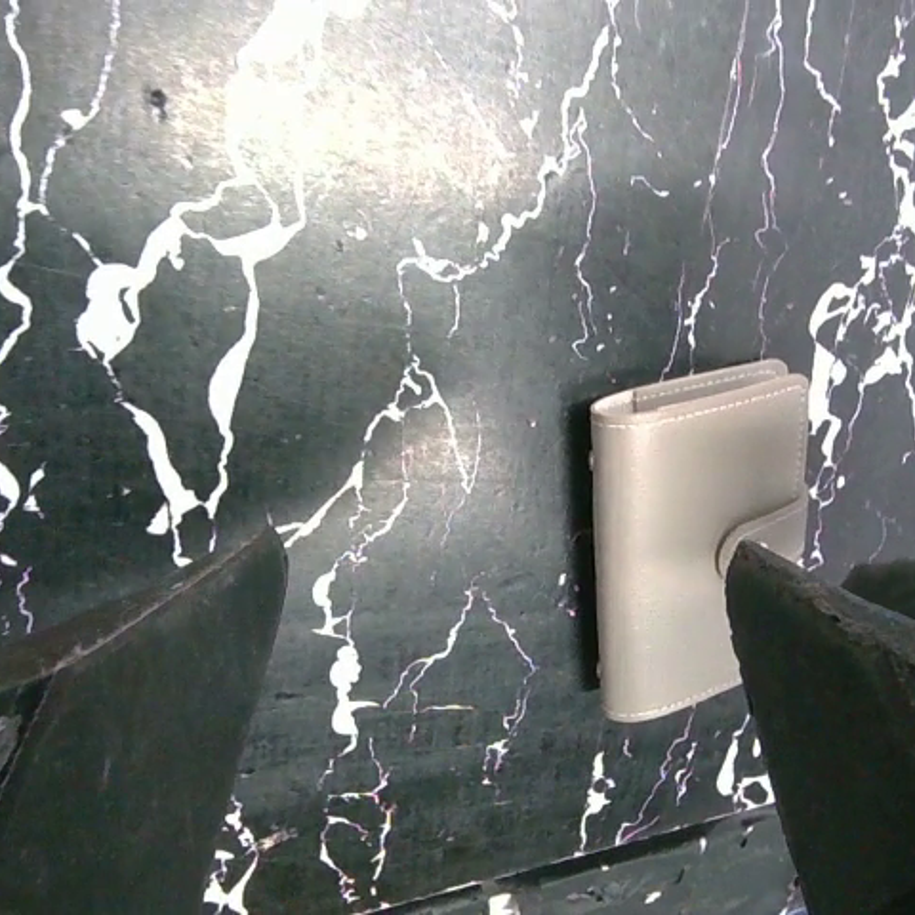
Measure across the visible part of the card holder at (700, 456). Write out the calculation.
Real span ≈ 10.7 cm
Opposite edges: (699, 375), (704, 697)
Span in the image = √((704 − 699)² + (697 − 375)²) = 322 px
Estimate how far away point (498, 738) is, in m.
0.241
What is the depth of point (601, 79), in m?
0.193
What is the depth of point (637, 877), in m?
0.298
